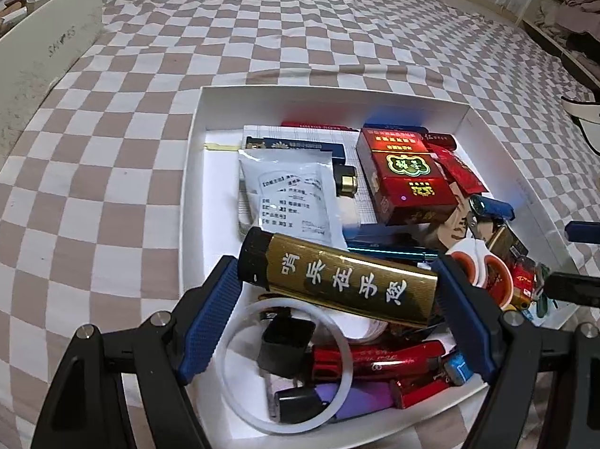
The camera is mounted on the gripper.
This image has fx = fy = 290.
For horizontal centring in the image, the white shallow tray seen at (209, 235) has to move to the right.
Pushing the white shallow tray seen at (209, 235) to the gold lighter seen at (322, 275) moves it, in depth from the camera, closer
Moving the white shallow tray seen at (209, 235) over to the gold lighter requires a horizontal shift in the frame to the right.
